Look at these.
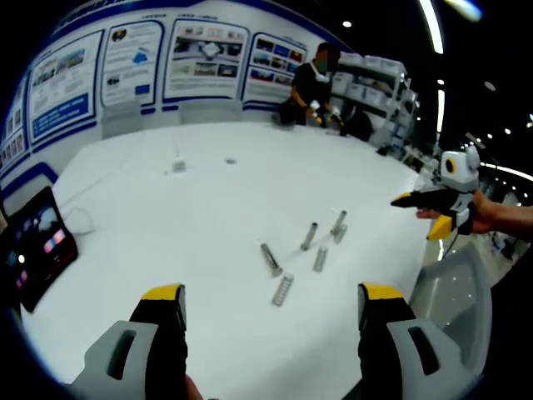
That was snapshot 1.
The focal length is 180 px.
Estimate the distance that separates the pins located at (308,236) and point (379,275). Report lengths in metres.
approx. 0.171m
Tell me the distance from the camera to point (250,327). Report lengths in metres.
approx. 0.182m
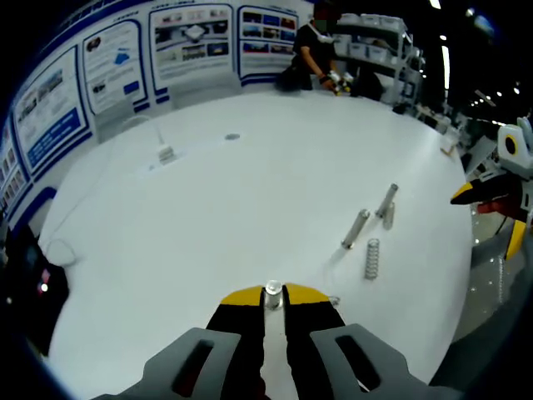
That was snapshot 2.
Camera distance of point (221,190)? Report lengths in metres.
approx. 0.271m
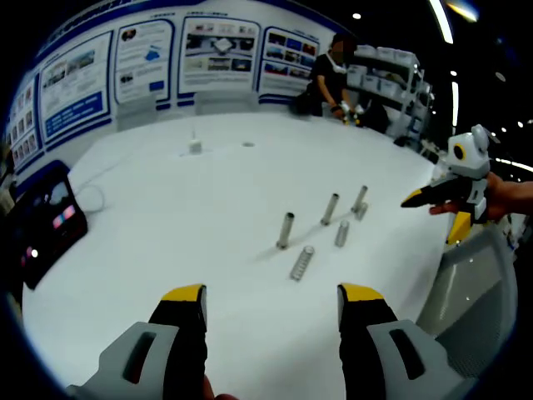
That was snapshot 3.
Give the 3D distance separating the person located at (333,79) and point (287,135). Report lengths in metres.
approx. 1.105m
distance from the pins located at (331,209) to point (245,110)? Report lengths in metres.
approx. 1.024m
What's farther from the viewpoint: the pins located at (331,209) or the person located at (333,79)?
the person
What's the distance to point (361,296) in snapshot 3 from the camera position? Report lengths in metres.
approx. 0.080m
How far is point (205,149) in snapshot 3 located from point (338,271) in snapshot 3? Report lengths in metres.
approx. 0.460m
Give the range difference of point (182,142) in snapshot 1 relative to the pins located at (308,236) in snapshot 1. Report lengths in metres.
approx. 0.340m
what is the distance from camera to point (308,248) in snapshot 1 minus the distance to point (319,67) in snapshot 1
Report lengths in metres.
approx. -0.886m
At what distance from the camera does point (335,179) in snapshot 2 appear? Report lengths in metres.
approx. 0.296m
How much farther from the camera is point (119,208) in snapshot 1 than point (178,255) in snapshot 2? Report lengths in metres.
0.098m
